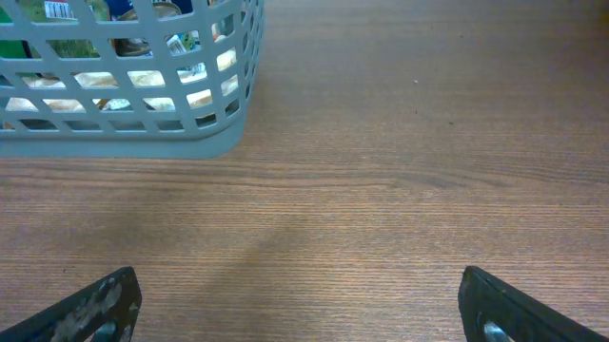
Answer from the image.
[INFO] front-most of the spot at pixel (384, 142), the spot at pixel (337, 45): the spot at pixel (384, 142)
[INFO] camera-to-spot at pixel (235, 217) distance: 252 mm
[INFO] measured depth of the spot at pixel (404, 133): 314 mm
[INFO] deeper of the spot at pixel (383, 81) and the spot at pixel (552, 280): the spot at pixel (383, 81)
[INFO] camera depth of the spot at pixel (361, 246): 234 mm
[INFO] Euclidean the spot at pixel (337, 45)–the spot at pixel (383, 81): 102 mm
